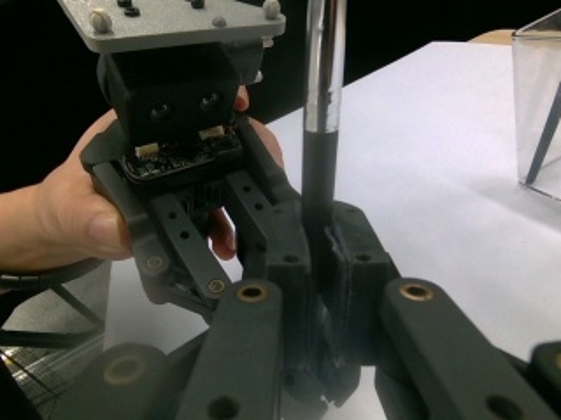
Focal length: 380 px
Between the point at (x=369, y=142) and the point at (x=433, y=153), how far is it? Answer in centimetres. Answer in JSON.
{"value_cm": 7.3}
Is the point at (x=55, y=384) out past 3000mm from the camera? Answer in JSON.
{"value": false}
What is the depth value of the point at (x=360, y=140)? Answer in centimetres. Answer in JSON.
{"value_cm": 38.8}
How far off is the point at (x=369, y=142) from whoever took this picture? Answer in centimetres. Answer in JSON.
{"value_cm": 38.0}
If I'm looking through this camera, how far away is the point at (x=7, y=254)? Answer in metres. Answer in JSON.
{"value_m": 0.221}
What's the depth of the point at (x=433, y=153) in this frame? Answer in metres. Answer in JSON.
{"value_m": 0.323}
